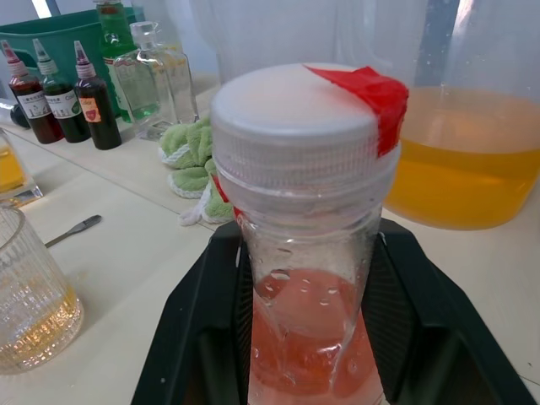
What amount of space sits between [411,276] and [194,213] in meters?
0.298

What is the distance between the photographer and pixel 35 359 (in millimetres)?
228

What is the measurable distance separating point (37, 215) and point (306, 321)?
395mm

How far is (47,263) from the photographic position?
22.4 centimetres

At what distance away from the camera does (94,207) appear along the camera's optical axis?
377mm

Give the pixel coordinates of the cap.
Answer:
[295,118]

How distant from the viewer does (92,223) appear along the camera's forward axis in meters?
0.351

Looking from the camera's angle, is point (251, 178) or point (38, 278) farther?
point (38, 278)

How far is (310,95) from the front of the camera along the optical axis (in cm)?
6.5

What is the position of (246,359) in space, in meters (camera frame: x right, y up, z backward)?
(-0.005, -0.033, -0.069)

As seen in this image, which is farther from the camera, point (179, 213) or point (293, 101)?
point (179, 213)

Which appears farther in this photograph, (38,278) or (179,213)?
(179,213)

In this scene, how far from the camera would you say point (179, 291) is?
0.212 ft

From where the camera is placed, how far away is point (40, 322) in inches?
8.71

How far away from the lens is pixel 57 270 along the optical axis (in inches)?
9.35

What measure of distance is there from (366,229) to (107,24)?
0.554 metres

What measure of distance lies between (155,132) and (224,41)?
17.7 cm

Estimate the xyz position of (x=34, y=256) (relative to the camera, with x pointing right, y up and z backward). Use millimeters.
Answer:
(-149, -36, -210)

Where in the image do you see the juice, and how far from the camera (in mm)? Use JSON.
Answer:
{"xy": [309, 337], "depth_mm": 89}
